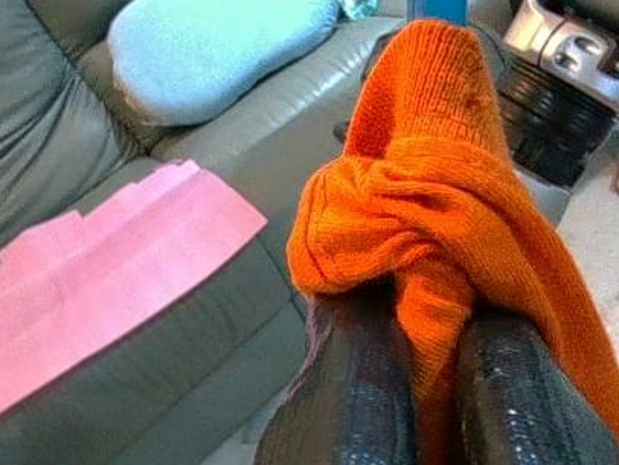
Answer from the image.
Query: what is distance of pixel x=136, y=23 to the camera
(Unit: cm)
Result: 115
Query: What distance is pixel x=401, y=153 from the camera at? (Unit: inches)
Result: 3
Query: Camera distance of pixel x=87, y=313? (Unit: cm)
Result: 88
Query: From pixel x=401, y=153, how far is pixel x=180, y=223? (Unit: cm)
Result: 89
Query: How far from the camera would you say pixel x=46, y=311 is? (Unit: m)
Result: 0.91
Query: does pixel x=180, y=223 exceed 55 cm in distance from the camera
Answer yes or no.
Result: yes
